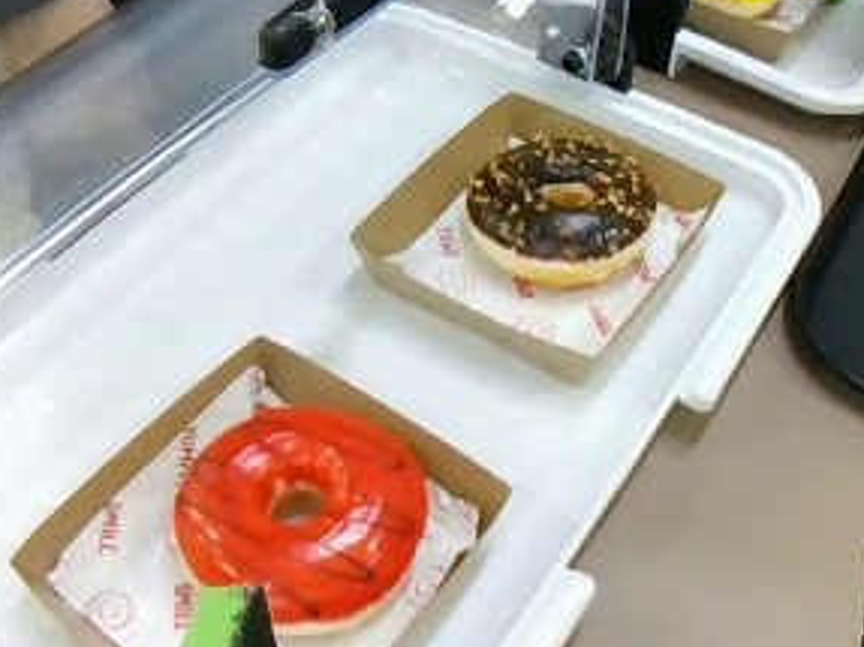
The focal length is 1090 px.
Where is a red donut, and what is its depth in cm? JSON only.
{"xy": [326, 564], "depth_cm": 37.5}
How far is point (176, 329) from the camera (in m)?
0.48
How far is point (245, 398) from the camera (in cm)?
44.2
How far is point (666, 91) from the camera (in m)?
0.65
